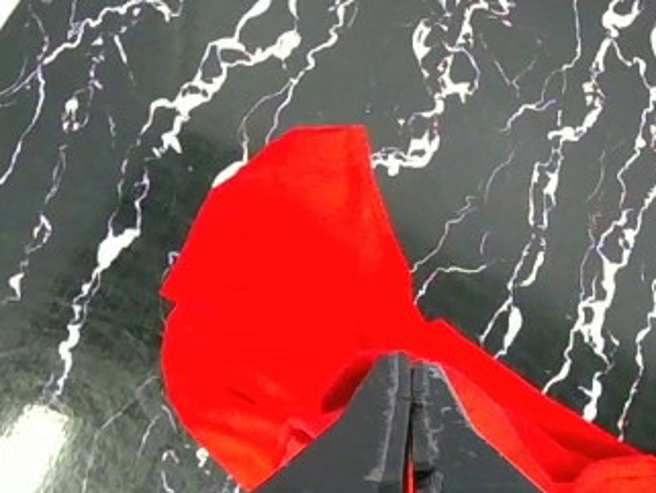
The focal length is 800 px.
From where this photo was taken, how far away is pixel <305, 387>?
Approximately 0.41 m
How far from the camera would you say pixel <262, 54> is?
Approximately 0.50 m
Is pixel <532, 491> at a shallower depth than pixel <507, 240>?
Yep
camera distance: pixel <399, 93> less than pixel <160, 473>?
Nope
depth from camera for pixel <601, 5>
Approximately 0.56 m
